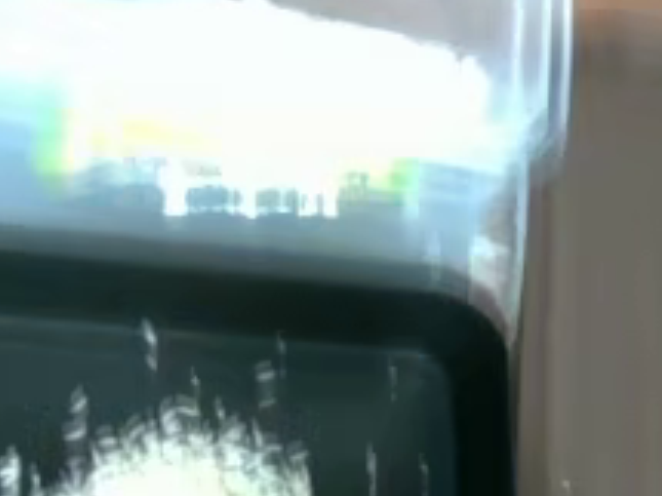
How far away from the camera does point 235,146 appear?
0.35 meters

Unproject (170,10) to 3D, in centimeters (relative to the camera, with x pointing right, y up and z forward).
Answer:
(-6.3, 9.5, 42.7)

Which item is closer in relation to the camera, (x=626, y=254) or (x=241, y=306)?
(x=241, y=306)

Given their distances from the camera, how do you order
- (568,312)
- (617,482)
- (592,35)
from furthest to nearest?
(592,35) → (568,312) → (617,482)

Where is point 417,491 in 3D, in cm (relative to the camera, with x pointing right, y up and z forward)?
(2.8, -8.0, 32.1)

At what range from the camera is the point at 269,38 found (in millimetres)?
424

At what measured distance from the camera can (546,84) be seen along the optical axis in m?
0.29

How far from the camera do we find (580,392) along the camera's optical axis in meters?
0.35

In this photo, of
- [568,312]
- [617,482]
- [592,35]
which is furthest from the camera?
[592,35]

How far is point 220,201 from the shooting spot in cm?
35.0

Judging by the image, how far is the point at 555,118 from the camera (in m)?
0.29

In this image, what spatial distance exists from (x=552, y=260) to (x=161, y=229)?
14.5cm

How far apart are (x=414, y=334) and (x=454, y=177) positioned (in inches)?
2.52

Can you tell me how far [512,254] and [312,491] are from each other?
121mm

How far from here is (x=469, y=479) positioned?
0.32 m

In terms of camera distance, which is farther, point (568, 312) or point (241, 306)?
point (568, 312)

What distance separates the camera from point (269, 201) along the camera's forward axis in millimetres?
352

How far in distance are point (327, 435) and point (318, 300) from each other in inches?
1.78

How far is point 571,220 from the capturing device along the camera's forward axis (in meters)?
0.39

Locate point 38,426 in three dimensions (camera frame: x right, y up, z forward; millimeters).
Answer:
(-91, -57, 321)

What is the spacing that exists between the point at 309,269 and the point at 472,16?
0.14 meters

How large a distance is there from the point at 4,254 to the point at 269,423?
0.10m
